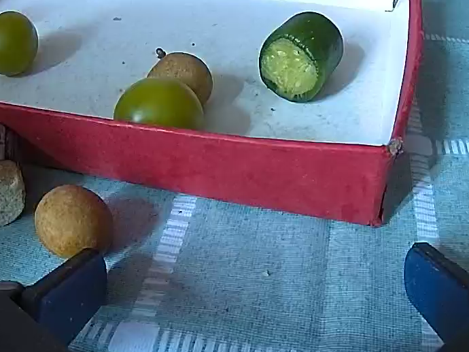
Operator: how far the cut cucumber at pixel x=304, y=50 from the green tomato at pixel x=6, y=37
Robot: About 15.4 centimeters.
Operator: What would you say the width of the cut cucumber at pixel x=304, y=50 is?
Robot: About 3.2 centimeters.
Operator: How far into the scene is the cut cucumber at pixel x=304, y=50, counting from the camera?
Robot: About 21.7 centimeters.
